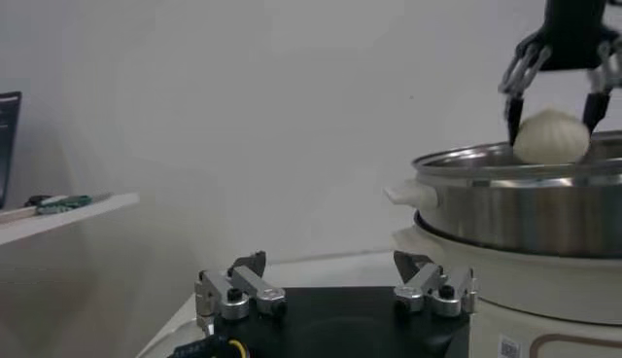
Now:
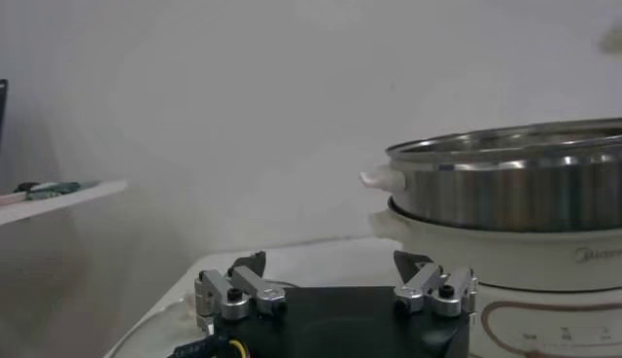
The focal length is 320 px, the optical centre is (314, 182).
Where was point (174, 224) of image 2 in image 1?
[184, 238]
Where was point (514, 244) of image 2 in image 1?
[562, 269]
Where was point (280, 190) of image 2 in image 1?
[293, 203]
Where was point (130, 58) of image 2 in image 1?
[143, 71]
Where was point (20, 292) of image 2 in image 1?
[28, 307]
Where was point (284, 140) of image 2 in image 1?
[297, 152]
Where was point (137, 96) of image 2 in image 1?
[149, 109]
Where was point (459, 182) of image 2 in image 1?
[496, 200]
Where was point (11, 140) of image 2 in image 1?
[23, 153]
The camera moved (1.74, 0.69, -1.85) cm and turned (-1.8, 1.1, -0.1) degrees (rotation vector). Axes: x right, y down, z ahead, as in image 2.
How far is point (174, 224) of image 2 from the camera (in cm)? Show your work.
In image 1: (184, 238)
Lens distortion: small
Without the rotation = (184, 238) rotated by (1.8, -1.1, 0.1) degrees = (177, 228)
Disparity in y = 228 - 224 = 4 px, too small to triangulate
Depth by eye ~ 75.5 cm
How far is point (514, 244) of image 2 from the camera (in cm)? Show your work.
In image 1: (562, 269)
Lens distortion: small
Without the rotation = (562, 269) rotated by (1.8, -1.1, 0.1) degrees = (550, 258)
Disparity in x = 550 - 514 = 36 px
Pixels from centre = 550 - 314 = 236 px
Depth = (focal length * move right - pixels from centre * move ahead) / disparity = (320 * 1.74 - 236 * (-1.85)) / 36 = (556.8 - (-436.6)) / 36 = 993.4 / 36 = 27.6 cm
